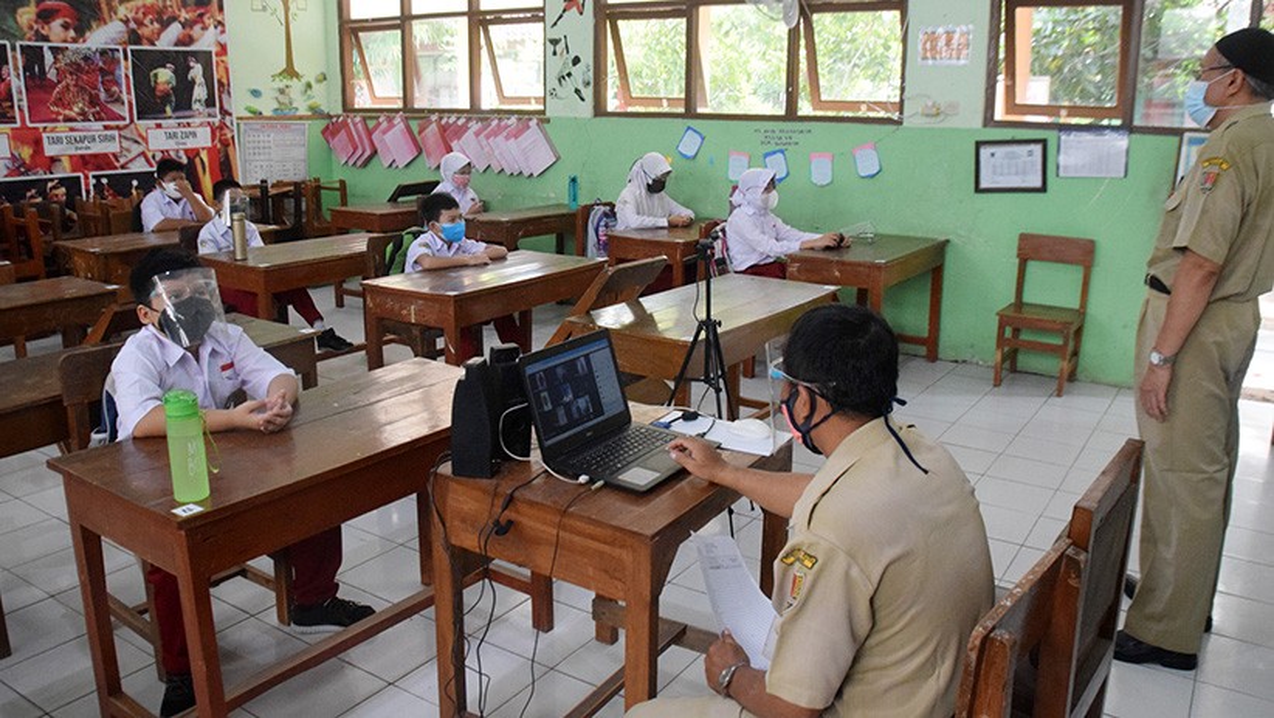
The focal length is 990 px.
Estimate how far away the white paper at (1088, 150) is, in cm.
514.1
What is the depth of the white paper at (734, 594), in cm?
174.1
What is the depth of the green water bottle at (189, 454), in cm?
191.9
